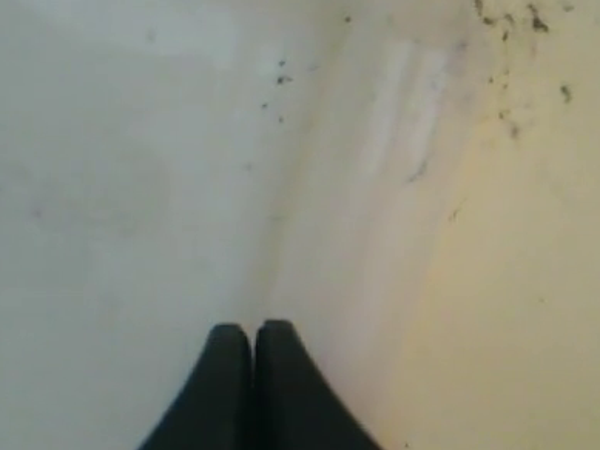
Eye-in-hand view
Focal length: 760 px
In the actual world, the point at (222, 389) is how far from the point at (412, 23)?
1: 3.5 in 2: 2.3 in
1
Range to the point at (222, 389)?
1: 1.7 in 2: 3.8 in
2
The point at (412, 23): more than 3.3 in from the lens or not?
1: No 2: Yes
2
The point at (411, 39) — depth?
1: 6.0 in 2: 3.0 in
1
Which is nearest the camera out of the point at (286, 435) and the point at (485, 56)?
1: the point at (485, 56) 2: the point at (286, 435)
2
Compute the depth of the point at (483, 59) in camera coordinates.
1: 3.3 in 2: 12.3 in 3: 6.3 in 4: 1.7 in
3
